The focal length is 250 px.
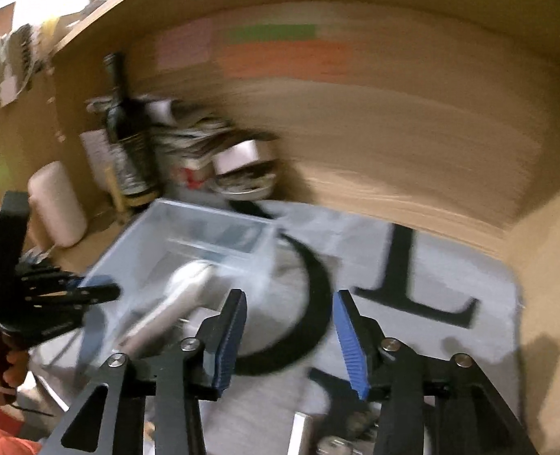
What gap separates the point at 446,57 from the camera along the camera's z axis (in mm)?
217

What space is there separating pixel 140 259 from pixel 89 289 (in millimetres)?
95

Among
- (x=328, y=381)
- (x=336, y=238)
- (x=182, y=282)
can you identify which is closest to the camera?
(x=328, y=381)

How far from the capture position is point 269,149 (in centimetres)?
41.4

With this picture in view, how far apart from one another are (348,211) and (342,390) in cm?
30.3

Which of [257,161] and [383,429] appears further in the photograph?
[257,161]

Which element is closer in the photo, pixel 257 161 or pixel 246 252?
pixel 246 252

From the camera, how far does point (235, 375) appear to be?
208mm

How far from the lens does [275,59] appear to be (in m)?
0.33

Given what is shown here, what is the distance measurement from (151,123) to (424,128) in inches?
15.93

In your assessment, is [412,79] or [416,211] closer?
[412,79]

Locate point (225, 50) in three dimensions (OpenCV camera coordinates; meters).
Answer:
(-0.095, -0.301, 0.343)

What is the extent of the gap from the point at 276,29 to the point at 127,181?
12.69 inches

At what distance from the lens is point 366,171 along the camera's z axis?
376mm

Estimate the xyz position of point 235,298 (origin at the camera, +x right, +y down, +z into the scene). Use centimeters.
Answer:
(-2.0, 3.1, 10.7)

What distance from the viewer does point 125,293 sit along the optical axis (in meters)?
0.26

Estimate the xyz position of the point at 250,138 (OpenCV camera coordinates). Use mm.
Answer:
(-46, -139, 374)

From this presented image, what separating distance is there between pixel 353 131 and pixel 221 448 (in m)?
0.42

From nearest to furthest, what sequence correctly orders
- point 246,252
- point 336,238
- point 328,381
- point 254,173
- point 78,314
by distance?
1. point 78,314
2. point 328,381
3. point 246,252
4. point 336,238
5. point 254,173

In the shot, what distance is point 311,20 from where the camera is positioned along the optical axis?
26.5cm

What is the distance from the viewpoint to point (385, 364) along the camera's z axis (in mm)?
67

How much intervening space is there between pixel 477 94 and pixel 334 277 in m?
0.32

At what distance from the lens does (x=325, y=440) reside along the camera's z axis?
0.15 meters
